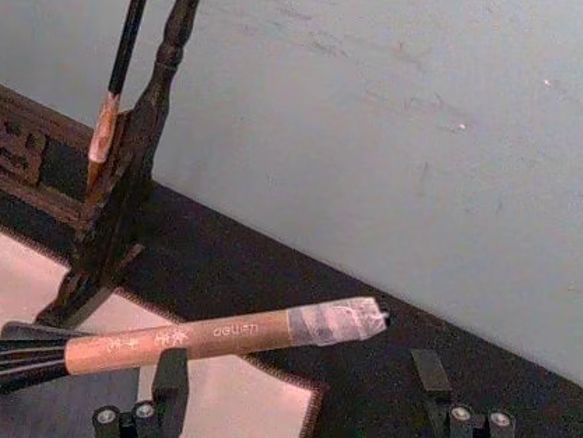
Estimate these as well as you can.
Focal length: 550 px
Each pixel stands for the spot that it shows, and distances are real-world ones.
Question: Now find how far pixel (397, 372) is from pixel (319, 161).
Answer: 17 cm.

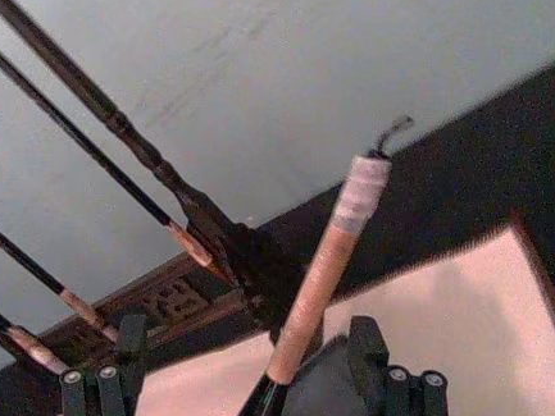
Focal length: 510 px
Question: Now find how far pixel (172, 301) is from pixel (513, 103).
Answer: 30 cm.

